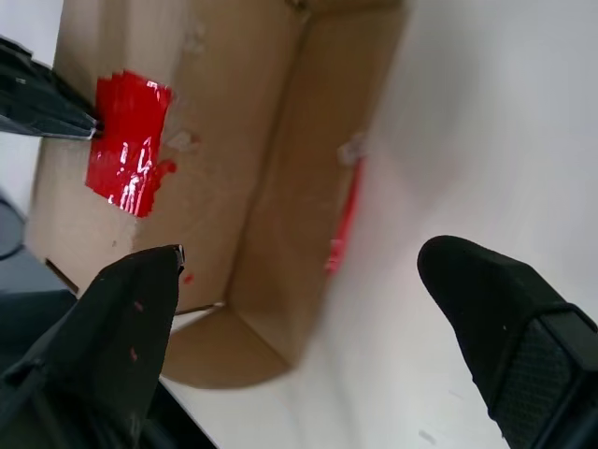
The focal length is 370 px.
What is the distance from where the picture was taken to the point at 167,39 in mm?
137

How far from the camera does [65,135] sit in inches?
5.64

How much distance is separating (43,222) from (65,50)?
82 mm

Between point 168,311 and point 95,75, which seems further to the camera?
point 95,75

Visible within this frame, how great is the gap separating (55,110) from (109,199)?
38 mm

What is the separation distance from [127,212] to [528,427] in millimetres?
143

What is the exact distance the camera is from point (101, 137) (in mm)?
151

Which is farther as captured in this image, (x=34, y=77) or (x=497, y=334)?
(x=34, y=77)

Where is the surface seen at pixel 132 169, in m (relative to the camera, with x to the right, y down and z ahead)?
(-0.065, -0.021, 0.146)

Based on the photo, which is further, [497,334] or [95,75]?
[95,75]

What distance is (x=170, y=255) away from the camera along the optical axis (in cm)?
9.4

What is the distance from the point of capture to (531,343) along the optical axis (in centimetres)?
6.0

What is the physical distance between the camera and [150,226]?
0.15 meters

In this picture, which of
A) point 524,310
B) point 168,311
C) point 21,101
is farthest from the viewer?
point 21,101

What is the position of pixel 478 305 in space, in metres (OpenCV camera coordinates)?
(0.038, 0.017, 0.076)

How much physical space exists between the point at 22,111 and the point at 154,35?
58mm

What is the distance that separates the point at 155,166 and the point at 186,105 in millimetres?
27

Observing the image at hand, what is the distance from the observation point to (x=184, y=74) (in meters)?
0.14

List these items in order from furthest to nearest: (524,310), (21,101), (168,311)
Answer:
1. (21,101)
2. (168,311)
3. (524,310)

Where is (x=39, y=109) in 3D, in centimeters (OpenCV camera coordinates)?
(-9.7, -4.3, 13.9)

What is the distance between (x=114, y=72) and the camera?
0.474 ft

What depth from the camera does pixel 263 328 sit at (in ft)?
0.73

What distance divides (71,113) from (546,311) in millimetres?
160
